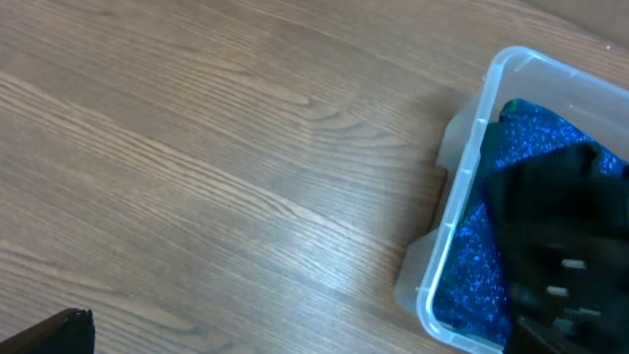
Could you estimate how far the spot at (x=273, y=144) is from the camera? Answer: about 19.4 in
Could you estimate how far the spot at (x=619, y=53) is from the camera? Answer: about 23.1 in
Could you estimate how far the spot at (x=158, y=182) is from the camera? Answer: about 18.3 in
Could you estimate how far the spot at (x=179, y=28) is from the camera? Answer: about 20.2 in
